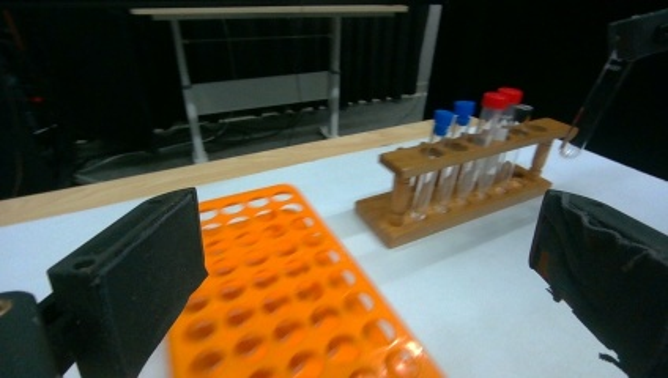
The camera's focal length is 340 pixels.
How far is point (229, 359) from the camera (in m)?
0.179
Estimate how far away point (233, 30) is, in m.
1.839
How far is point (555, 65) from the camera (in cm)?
104.2
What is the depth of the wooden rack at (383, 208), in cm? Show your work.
Actual size ≈ 23.7 cm
Edges: (356, 211), (550, 143)
Apparent size = √((550 - 356)² + (211 - 143)²) = 206 px
Distance = focal length · actual size / apparent size = 340 · 23.7 / 206 = 39.1 cm
